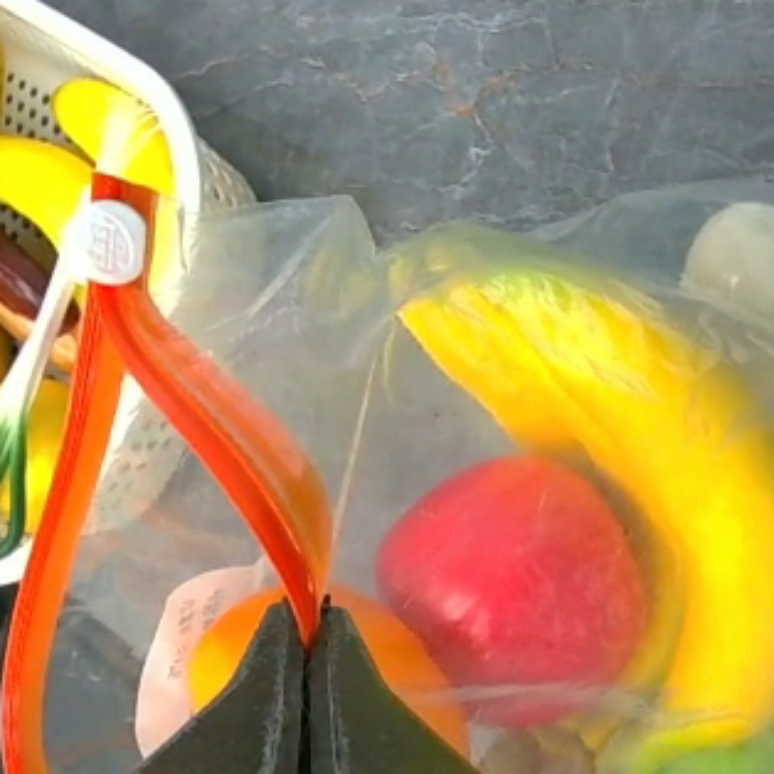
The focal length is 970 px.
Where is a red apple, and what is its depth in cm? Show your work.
Pixel: (511, 565)
Edges: (433, 654), (618, 518)
Span in pixels = sqrt((618 - 433)^2 + (654 - 518)^2) = 230 px
Physical span ≈ 6.2 cm
Depth = focal length * physical span / span in pixels = 970 * 6.2 / 230 = 26.1 cm
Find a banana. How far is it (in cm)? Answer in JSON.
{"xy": [565, 353], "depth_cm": 24.2}
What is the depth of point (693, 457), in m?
0.24
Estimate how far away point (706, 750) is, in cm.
26.8
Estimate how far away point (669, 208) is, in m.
0.35
